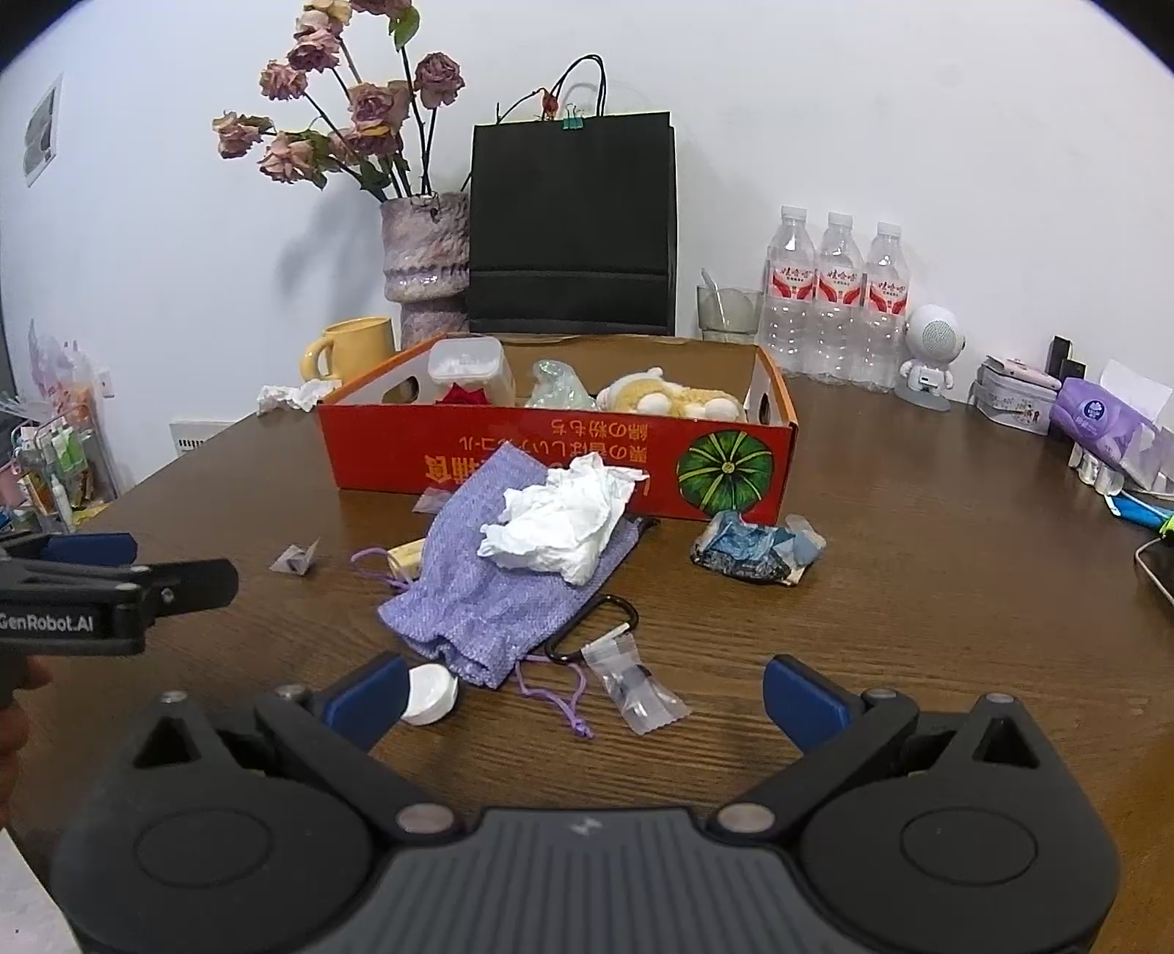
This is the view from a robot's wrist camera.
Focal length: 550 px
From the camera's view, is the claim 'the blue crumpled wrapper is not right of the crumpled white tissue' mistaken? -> Yes.
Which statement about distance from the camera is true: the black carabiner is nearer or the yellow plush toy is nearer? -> The black carabiner is nearer.
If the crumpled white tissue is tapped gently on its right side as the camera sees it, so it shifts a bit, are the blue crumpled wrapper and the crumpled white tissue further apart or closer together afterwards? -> Further apart.
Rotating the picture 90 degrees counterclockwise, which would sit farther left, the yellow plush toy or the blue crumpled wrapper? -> The yellow plush toy.
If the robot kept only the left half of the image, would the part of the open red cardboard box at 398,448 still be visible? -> Yes.
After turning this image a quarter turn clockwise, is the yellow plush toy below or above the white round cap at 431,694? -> Below.
